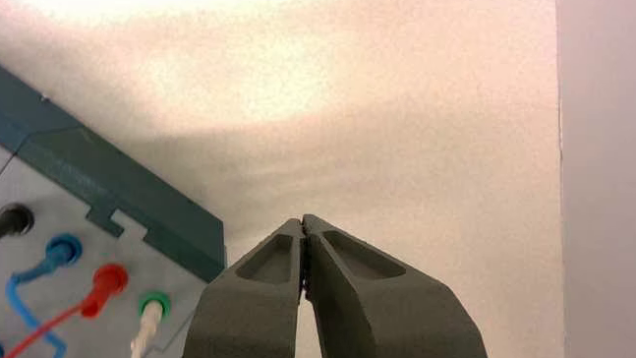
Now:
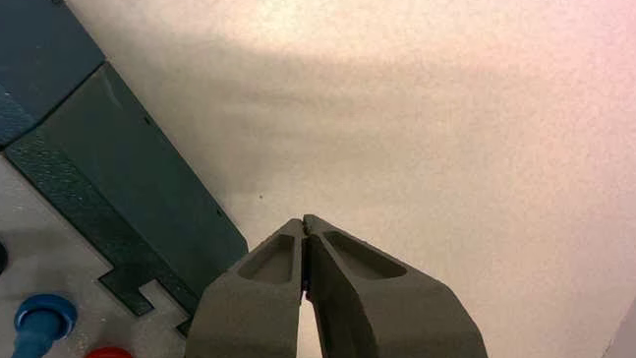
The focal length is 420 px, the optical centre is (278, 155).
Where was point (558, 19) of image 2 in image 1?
[358, 82]
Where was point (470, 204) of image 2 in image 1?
[353, 228]
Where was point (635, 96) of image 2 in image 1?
[450, 118]
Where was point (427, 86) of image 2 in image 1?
[280, 148]
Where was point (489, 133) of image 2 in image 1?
[343, 170]
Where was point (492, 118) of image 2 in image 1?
[341, 159]
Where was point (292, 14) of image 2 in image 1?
[170, 125]
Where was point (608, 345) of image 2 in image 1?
[561, 339]
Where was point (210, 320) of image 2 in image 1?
on the gripper
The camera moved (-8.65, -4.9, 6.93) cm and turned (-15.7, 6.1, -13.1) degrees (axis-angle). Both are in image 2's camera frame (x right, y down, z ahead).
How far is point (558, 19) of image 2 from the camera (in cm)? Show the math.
Match in image 1: (358, 82)
Lens distortion: small
Corrected for the turn = (358, 82) rotated by (15.7, -6.1, 13.1) degrees = (346, -25)
Parallax in x = 346 - 558 = -212 px
Pixels from centre = 346 - 278 = 68 px
Depth = (focal length * move right - pixels from centre * move ahead) / parallax = (420 * (-8.65) - 68 * 6.93) / (-212) = (-3633 - 471.24) / (-212) = -4104.24 / (-212) = 19.4 cm
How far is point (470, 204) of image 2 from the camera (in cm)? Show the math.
Match in image 1: (353, 228)
Lens distortion: small
Corrected for the turn = (353, 228) rotated by (15.7, -6.1, 13.1) degrees = (302, 122)
Parallax in x = 302 - 470 = -168 px
Pixels from centre = 302 - 278 = 24 px
Depth = (focal length * move right - pixels from centre * move ahead) / parallax = (420 * (-8.65) - 24 * 6.93) / (-168) = (-3633 - 166.32) / (-168) = -3799.32 / (-168) = 22.6 cm
